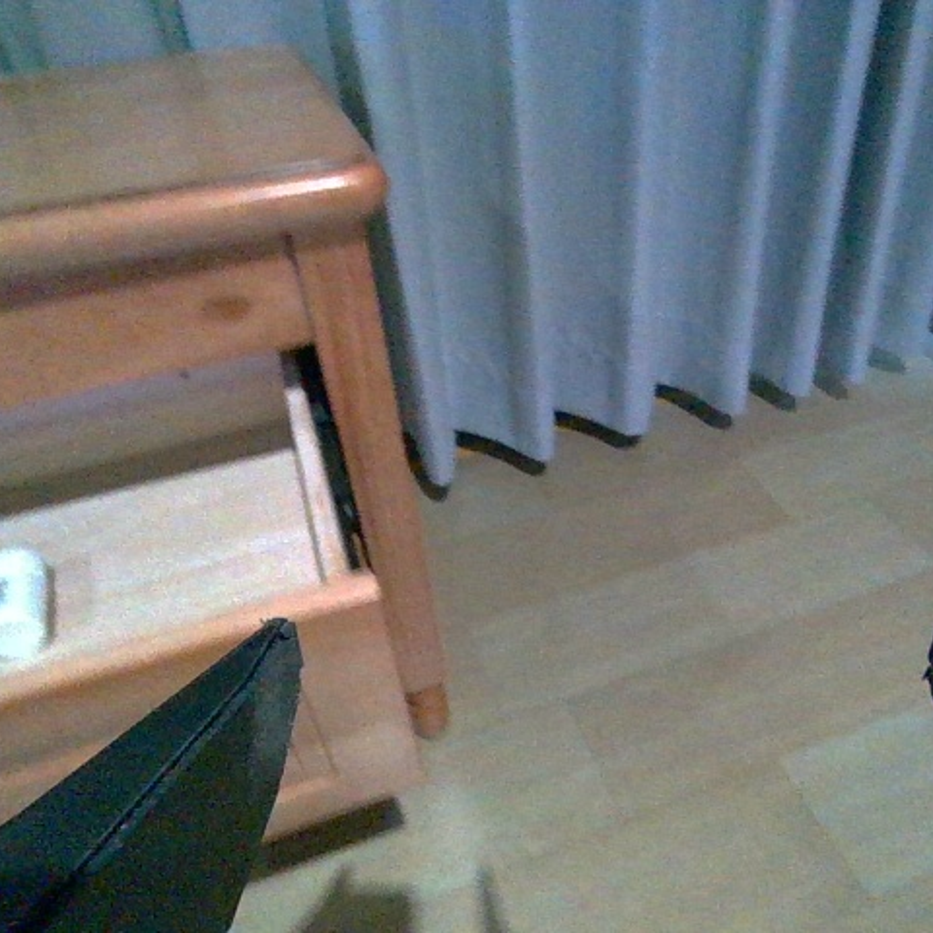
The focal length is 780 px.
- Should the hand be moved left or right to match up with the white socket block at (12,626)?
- left
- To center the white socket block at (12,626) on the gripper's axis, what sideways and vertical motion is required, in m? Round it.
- left 0.28 m and down 0.20 m
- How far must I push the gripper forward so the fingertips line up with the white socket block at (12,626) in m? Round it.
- 0.23 m
